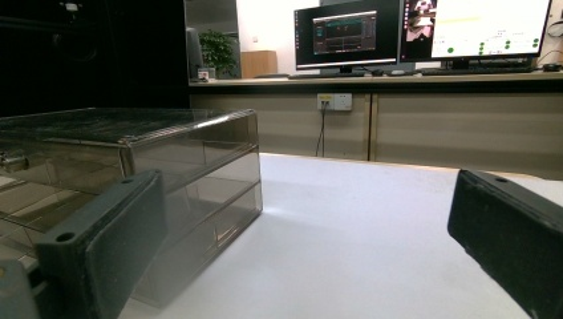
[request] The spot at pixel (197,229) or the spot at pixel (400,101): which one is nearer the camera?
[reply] The spot at pixel (197,229)
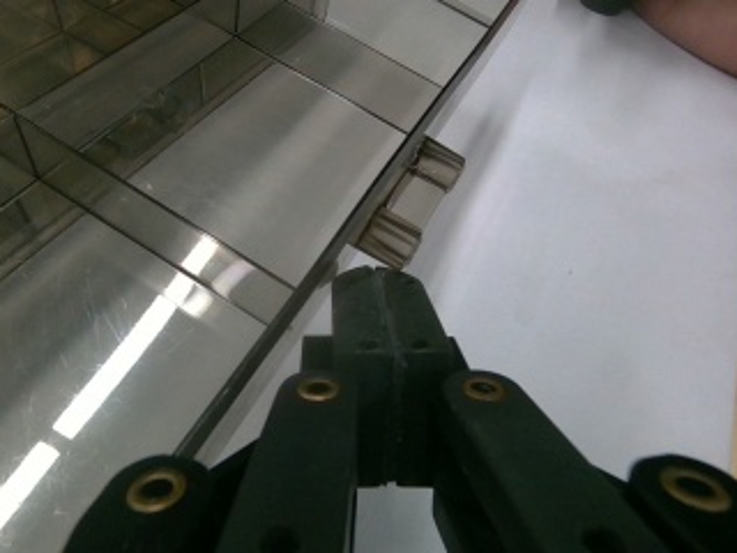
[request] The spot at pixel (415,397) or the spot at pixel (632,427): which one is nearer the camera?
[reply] The spot at pixel (415,397)
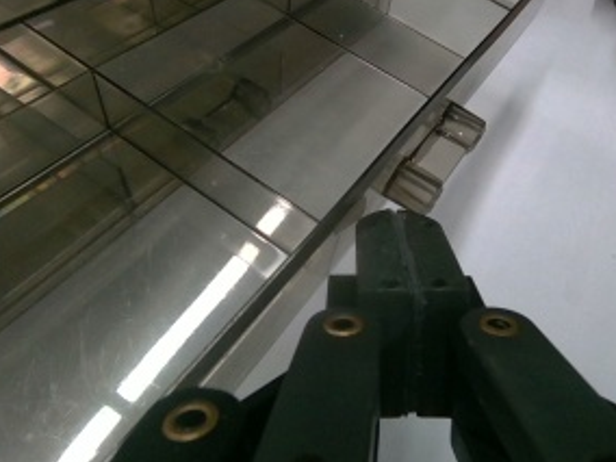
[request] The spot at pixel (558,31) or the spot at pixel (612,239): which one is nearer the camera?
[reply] The spot at pixel (612,239)
